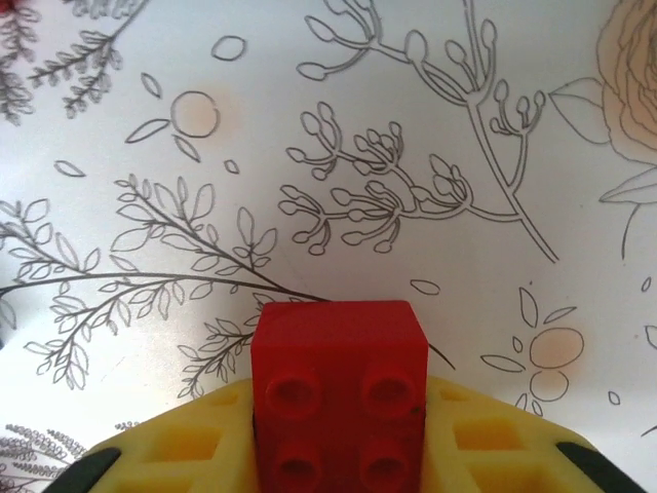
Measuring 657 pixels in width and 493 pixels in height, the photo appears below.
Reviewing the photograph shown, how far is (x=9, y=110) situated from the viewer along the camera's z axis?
0.248 ft

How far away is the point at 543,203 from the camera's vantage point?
0.08 m

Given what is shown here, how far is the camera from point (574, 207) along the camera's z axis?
0.08 m

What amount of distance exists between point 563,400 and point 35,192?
12.6 cm

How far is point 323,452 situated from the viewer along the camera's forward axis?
75 mm

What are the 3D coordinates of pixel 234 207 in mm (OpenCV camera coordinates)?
(-20, -8, 82)

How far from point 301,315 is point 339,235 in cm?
1.8

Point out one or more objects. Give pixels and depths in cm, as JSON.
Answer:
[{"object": "red brick", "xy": [339, 390], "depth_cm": 7.2}, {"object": "flowery table", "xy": [309, 154], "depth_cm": 7.9}]

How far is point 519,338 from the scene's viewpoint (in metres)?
0.09

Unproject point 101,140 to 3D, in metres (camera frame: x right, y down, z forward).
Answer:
(-0.045, -0.021, 0.077)

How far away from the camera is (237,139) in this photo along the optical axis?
0.08 meters

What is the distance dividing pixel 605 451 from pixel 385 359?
0.07 m

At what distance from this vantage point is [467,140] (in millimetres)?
79

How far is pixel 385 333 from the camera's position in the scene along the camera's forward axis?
7.4 centimetres
